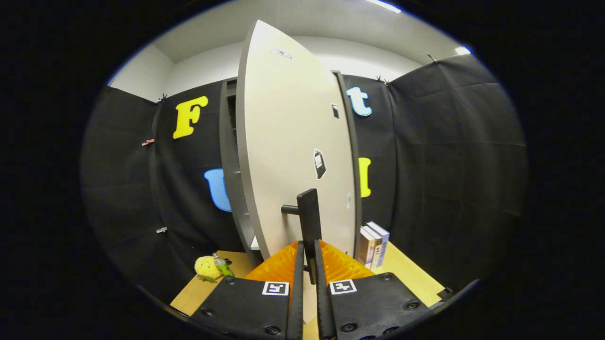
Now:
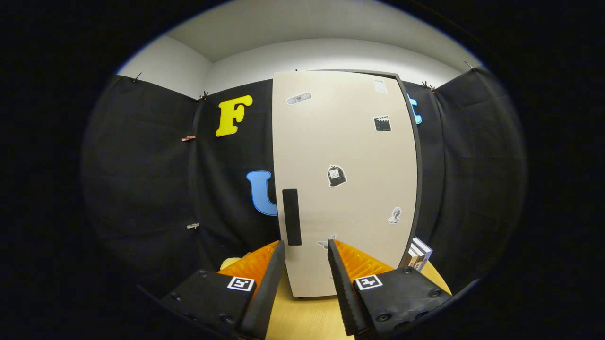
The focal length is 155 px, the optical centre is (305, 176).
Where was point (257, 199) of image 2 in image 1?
[217, 197]
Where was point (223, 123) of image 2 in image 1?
[180, 125]
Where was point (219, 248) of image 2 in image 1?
[190, 250]
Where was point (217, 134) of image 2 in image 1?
[175, 136]
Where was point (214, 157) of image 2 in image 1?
[173, 159]
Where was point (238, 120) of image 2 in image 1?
[194, 121]
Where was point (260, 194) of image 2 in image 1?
[219, 192]
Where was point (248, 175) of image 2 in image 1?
[206, 175]
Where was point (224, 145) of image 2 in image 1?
[181, 147]
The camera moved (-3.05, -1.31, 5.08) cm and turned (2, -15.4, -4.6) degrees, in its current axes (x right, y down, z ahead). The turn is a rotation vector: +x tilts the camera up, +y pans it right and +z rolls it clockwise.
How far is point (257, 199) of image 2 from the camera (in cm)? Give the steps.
Match in image 1: (217, 197)
Lens distortion: too large to triangulate
Depth by eye: about 86.1 cm
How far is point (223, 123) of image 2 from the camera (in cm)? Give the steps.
Match in image 1: (180, 125)
Lens distortion: too large to triangulate
Depth by eye: about 88.9 cm
